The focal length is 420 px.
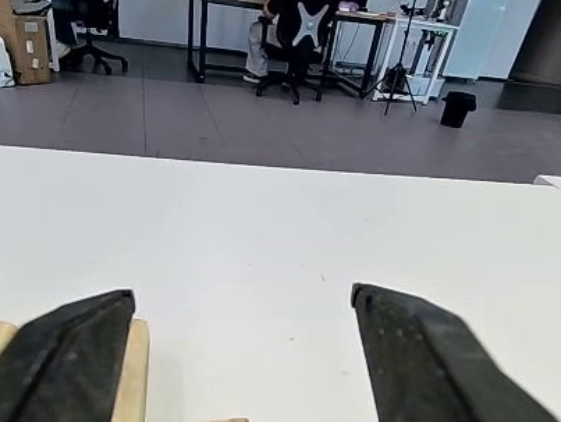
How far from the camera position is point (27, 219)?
12.68 inches

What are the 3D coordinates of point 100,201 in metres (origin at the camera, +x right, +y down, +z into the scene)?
(-0.156, -0.008, 0.362)

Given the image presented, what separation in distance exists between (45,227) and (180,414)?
20.3 cm

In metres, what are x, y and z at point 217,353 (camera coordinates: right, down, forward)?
(-0.035, 0.080, 0.228)

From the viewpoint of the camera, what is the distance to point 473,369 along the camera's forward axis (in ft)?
0.205

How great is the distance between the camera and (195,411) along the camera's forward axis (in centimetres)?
19.2

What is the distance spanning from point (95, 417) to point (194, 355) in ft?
0.516

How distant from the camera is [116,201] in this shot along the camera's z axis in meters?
0.366

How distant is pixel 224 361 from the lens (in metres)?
0.223

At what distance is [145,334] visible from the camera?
0.733 ft

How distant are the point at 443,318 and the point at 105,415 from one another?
0.065m

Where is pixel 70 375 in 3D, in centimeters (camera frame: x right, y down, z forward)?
(-3.5, 2.7, 6.7)

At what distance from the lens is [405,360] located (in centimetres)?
7.4

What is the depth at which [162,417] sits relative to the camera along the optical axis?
0.187 m

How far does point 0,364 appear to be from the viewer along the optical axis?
0.060m
